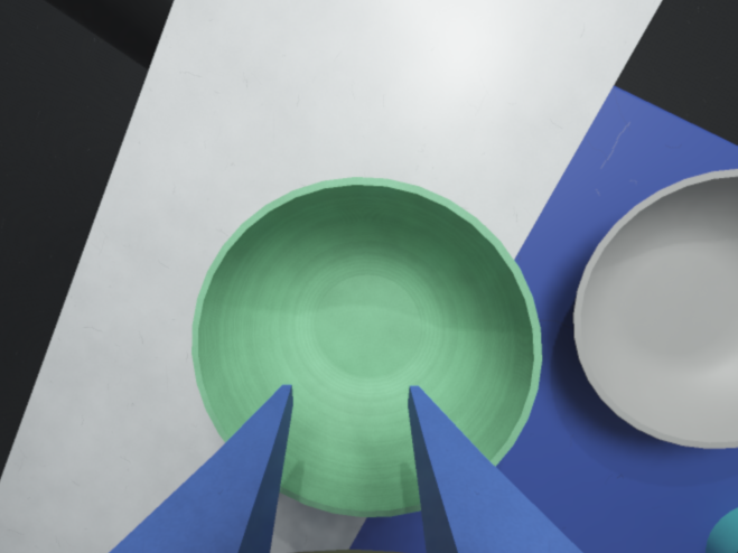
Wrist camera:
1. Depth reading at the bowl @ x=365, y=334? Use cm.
20.3 centimeters
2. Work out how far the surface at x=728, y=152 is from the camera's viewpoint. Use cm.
18.5 centimeters
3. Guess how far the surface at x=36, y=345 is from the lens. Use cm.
107.2 centimeters
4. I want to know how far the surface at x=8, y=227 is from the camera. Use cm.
103.7 centimeters
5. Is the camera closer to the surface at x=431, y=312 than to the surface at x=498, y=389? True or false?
false
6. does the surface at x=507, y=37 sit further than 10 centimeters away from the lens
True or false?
true
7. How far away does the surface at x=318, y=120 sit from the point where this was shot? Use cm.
19.6 centimeters
